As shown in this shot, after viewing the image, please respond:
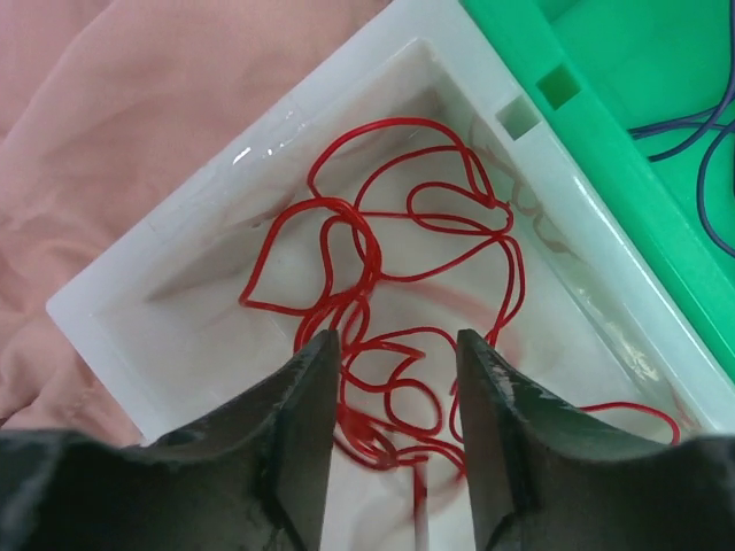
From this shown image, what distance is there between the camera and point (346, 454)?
0.190 metres

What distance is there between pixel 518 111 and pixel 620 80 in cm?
8.7

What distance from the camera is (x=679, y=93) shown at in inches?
6.18

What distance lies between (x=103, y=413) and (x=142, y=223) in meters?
0.078

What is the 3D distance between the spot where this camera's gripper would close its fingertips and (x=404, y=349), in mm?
40

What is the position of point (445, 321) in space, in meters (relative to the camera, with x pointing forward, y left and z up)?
(0.183, -0.029, -0.017)

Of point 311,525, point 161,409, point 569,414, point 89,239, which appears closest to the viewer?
point 569,414

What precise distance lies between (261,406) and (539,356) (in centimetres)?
12.1

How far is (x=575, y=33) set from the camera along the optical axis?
0.525ft

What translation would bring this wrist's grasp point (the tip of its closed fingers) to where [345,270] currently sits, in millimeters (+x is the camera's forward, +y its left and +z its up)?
(38, 17, 21)

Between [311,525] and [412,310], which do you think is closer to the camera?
[311,525]

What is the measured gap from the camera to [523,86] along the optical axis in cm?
9.9

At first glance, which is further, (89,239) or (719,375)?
(89,239)

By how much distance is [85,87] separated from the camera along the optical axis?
0.139m

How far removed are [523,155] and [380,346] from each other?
10.5 centimetres

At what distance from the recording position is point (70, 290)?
12.5 cm

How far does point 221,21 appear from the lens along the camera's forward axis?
13.3 centimetres

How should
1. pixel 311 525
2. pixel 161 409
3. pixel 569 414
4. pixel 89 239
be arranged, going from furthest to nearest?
pixel 89 239, pixel 161 409, pixel 311 525, pixel 569 414

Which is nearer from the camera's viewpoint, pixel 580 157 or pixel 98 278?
pixel 580 157

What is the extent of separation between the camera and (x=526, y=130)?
0.329 feet

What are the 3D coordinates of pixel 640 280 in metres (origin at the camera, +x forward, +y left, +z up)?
(0.099, -0.057, -0.001)

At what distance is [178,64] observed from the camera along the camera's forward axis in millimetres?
138

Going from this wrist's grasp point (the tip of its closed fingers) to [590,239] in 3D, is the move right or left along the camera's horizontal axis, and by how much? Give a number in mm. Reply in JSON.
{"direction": "right", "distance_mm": 37}

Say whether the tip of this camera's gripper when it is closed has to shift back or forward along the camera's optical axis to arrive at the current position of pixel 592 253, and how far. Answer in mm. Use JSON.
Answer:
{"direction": "back", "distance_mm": 48}

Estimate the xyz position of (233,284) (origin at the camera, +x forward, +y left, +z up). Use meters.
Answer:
(0.187, 0.049, -0.003)

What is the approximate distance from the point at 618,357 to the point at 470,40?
0.122 m
